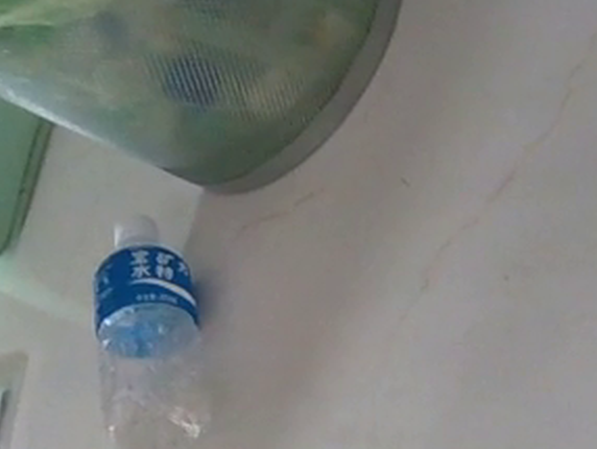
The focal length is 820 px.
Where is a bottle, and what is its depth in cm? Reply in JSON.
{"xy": [153, 391], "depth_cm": 47.5}
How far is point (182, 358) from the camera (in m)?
0.494
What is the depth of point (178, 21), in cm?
40.8
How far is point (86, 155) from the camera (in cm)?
74.2
